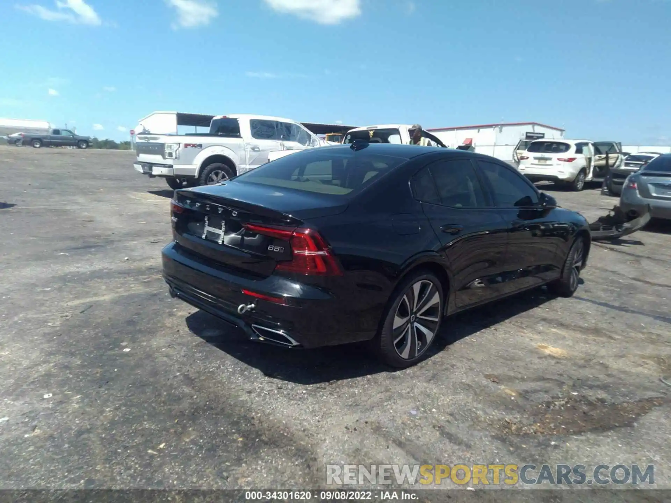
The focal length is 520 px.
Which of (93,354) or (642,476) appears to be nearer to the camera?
(642,476)

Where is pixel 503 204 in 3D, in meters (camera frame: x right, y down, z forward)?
(1.59, -0.44, 4.89)

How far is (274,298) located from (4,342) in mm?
2349

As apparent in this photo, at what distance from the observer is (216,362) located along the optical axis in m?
3.81

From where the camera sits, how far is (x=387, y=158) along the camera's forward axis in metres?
4.26

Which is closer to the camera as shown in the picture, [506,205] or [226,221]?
[226,221]

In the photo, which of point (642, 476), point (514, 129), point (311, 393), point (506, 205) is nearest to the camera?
point (642, 476)

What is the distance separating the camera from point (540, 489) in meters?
2.66

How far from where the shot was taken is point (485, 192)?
474 centimetres

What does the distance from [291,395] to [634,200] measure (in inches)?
389

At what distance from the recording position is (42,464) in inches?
103

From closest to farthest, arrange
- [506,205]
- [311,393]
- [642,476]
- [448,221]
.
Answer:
[642,476] < [311,393] < [448,221] < [506,205]

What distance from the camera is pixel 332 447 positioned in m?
2.87

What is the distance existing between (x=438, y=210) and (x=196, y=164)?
8.55 m

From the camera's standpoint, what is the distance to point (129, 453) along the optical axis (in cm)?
274

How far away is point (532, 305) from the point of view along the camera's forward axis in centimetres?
579

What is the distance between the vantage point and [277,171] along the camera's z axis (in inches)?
177

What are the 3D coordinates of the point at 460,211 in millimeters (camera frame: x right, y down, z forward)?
(1048, -338, 4336)

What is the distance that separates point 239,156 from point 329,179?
8.41 meters

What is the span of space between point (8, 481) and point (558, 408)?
3.21m

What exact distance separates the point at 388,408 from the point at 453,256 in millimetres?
1388

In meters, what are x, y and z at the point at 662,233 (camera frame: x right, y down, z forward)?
(6.91, -0.39, 10.96)

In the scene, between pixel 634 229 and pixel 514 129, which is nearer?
pixel 634 229
